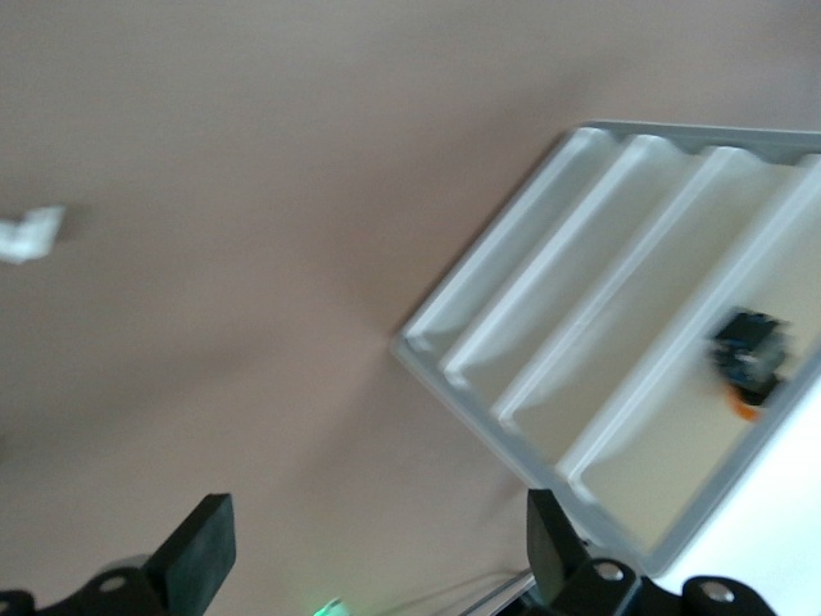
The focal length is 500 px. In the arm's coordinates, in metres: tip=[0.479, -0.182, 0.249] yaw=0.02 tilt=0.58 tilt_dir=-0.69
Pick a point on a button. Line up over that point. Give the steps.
Button: at (748, 365)
Spot straight below the gripper: (248, 266)
Error right in the picture ≈ 0.233 m
Error up in the picture ≈ -0.026 m
Picture right, in the arm's axes = (cos(yaw), sin(yaw)) = (cos(0.02), sin(0.02)) = (1.000, 0.020)
Picture up, in the arm's axes = (-sin(yaw), cos(yaw)) = (-0.020, 1.000)
Move = error right * picture right + error up * picture up = 0.233 * (1.000, 0.020) + (-0.026) * (-0.020, 1.000) = (0.234, -0.021) m
Goal = tip + move = (0.479, -0.182) + (0.234, -0.021) = (0.713, -0.203) m
Distance to move = sqrt(0.234^2 + (-0.021)^2) = 0.235 m
Lined up to begin with (within 0.02 m)? 0.235 >= 0.02, so no
